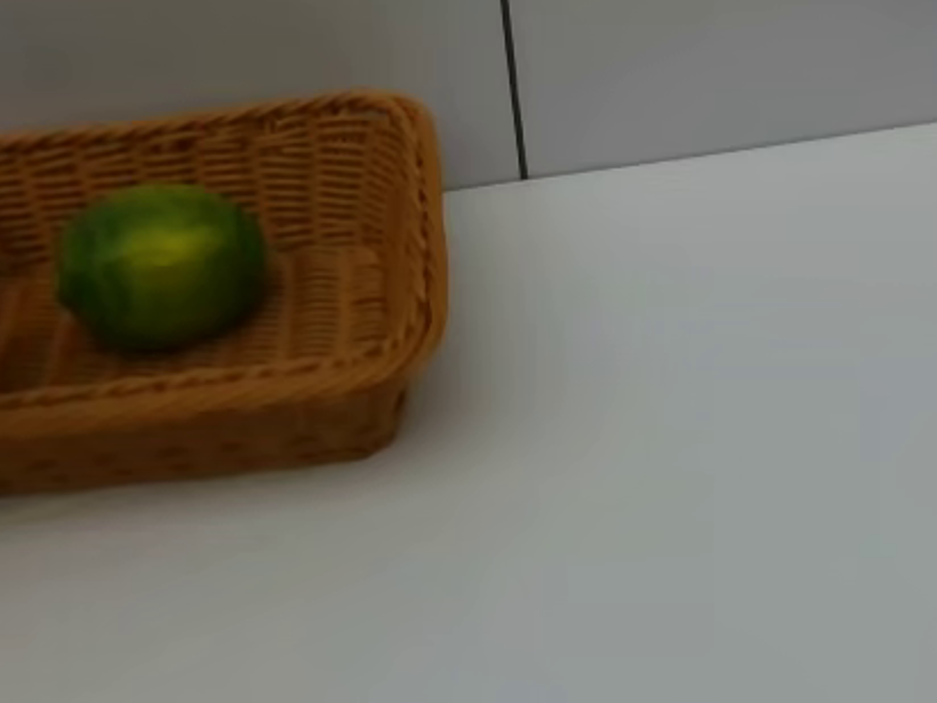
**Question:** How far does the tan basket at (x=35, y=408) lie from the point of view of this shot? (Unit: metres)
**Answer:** 0.492 metres

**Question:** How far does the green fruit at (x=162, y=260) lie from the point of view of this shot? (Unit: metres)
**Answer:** 0.546 metres

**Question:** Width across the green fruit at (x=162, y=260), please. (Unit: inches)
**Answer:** 3.1 inches

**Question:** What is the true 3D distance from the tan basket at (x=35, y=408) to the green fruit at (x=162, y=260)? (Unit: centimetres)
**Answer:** 8.7 centimetres

